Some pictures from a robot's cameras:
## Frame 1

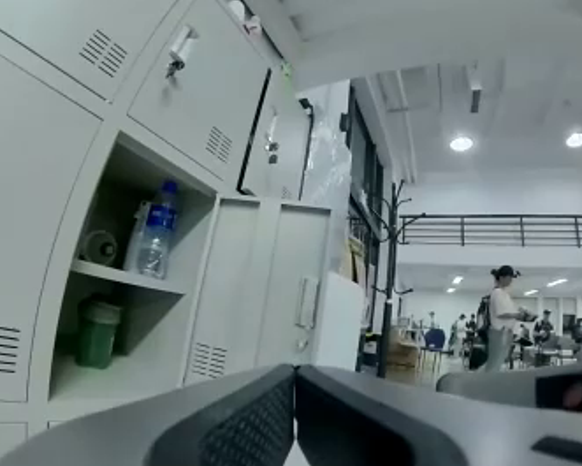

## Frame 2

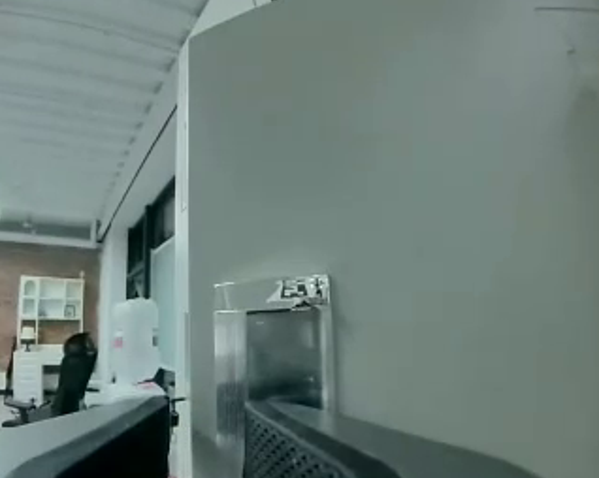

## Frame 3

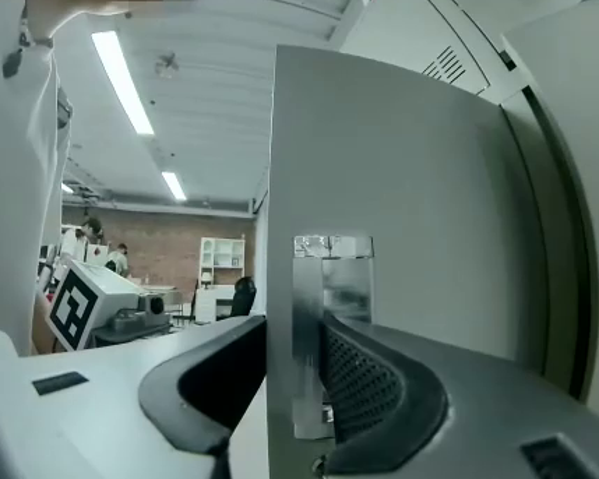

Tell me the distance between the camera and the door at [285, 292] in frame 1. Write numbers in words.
Forty-nine centimetres
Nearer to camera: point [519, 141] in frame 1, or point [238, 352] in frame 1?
Point [238, 352] in frame 1
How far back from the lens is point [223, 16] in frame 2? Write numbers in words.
Forty-three centimetres
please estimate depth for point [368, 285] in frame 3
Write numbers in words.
Eleven centimetres
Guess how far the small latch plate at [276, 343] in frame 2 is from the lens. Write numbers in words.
Ten centimetres
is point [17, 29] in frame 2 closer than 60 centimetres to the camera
No
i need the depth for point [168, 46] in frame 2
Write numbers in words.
One hundred fifty-two centimetres
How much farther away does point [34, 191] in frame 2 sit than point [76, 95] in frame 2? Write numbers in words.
Ninety-two centimetres
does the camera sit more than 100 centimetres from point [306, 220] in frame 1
No
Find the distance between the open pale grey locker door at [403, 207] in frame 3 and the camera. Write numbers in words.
Eleven centimetres
